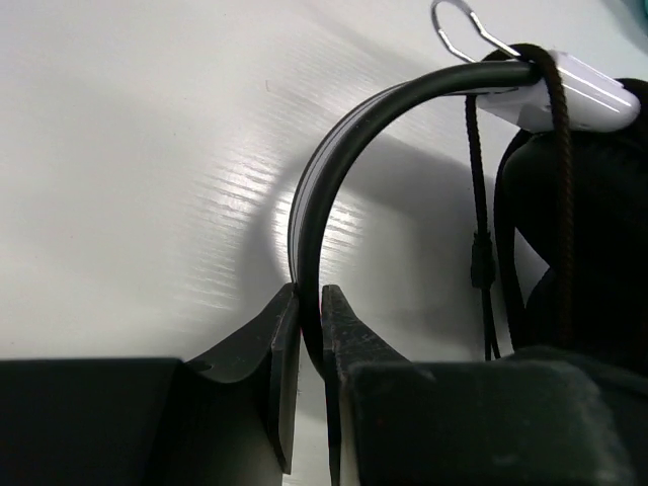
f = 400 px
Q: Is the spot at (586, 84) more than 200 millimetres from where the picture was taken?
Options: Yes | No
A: No
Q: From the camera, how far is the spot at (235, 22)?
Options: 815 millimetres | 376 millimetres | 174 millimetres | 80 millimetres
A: 174 millimetres
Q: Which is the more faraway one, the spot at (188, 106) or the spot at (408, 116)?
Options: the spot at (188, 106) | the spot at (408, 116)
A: the spot at (408, 116)
